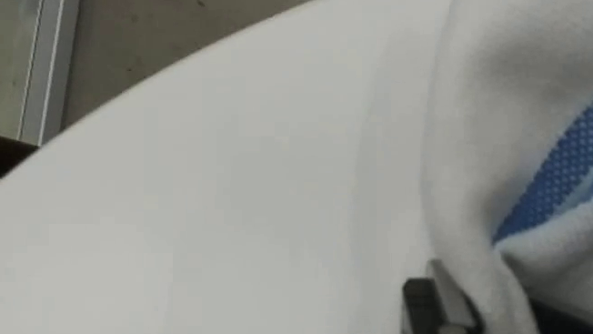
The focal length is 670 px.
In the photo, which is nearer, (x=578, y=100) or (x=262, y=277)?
(x=578, y=100)

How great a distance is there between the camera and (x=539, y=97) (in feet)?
0.487

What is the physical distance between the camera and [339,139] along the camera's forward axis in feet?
0.739

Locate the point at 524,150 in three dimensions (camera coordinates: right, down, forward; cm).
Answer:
(5.2, -0.4, 15.0)

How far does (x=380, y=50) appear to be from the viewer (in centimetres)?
22.9

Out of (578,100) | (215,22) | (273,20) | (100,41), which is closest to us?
(578,100)

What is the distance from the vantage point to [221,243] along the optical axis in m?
0.237

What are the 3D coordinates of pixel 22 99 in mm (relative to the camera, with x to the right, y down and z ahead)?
(-607, -146, 1560)

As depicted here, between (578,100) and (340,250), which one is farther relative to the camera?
(340,250)

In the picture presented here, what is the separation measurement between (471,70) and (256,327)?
0.115 metres

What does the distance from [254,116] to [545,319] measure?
141mm

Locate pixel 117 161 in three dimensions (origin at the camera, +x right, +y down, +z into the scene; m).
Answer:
(-0.071, -0.002, 0.275)

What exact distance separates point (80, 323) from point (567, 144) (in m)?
0.195

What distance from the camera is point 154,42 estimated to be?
4.657ft

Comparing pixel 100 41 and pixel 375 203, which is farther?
pixel 100 41

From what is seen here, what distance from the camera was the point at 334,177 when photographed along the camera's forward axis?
0.728 ft

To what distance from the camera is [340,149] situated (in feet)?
0.735

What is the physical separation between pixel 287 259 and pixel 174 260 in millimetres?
48

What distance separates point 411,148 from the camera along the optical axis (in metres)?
0.211

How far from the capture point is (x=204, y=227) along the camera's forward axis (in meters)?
0.243

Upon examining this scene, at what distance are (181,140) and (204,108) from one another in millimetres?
15

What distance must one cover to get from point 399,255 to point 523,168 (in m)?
0.061

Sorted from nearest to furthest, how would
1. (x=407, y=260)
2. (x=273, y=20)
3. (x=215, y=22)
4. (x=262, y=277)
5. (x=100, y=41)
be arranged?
(x=407, y=260)
(x=262, y=277)
(x=273, y=20)
(x=215, y=22)
(x=100, y=41)
